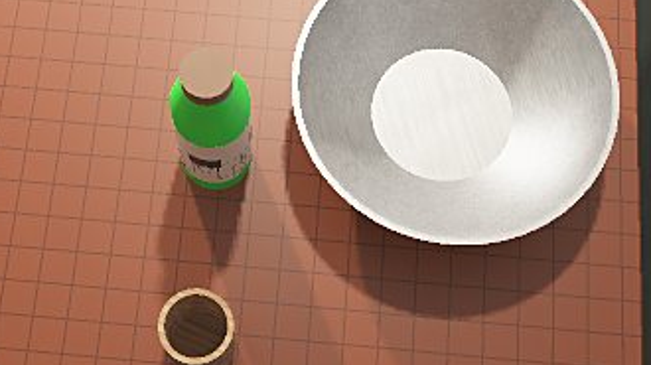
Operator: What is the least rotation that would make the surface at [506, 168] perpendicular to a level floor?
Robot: 56°
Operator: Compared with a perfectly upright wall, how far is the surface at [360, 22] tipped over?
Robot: 47°
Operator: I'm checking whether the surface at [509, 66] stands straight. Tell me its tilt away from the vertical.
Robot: 55°
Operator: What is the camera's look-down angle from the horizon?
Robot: 73°
